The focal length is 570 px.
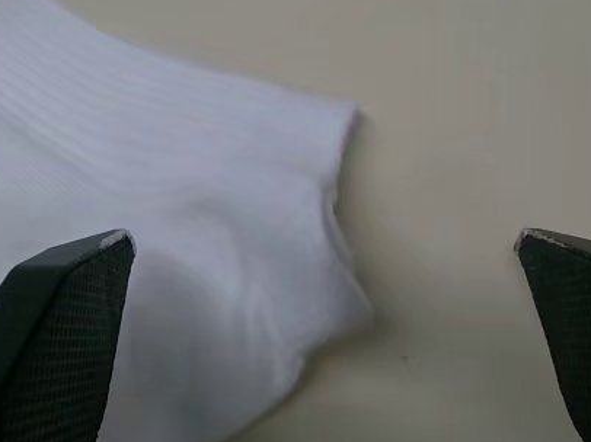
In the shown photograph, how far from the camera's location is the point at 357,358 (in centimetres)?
11.1

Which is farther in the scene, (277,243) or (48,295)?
(277,243)

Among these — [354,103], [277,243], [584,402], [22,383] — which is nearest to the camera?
[22,383]

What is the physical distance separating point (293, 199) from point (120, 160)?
0.044 meters

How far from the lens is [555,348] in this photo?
3.59 inches

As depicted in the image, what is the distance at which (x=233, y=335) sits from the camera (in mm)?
106

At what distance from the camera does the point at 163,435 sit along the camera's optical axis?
0.105 m

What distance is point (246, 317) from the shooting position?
106mm

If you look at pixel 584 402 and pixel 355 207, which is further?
pixel 355 207

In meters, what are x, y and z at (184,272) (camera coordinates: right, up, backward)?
(-0.021, -0.010, -0.110)

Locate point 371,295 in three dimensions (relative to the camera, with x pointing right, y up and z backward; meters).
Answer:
(0.015, -0.015, -0.116)

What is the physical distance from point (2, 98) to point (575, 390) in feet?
0.460

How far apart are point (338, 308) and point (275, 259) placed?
15 millimetres

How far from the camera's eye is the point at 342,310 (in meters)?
0.106

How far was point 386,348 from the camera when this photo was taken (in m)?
0.111

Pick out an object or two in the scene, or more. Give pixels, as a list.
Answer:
- sock [106, 221]

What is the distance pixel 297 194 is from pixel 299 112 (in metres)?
0.026

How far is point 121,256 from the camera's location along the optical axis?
9.4cm
